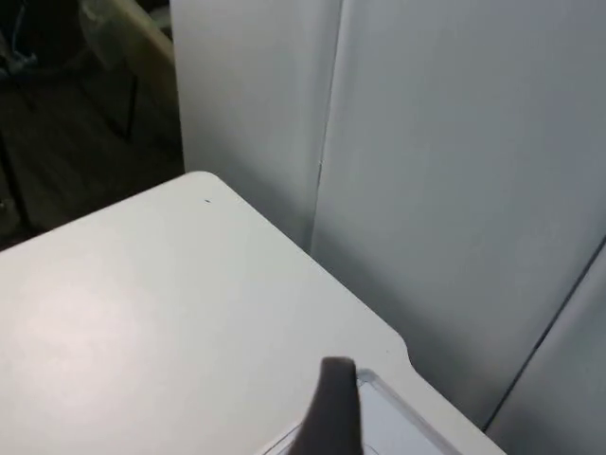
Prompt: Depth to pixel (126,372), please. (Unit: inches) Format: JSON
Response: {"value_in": 29.2}

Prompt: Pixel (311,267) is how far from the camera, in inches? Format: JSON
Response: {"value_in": 35.6}

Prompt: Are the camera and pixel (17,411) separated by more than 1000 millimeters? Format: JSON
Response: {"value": false}

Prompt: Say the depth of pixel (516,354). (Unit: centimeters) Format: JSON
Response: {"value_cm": 72.8}

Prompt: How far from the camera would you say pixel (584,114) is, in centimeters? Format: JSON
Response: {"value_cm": 52.9}

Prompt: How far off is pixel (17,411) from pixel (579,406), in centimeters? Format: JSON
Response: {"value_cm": 66.2}

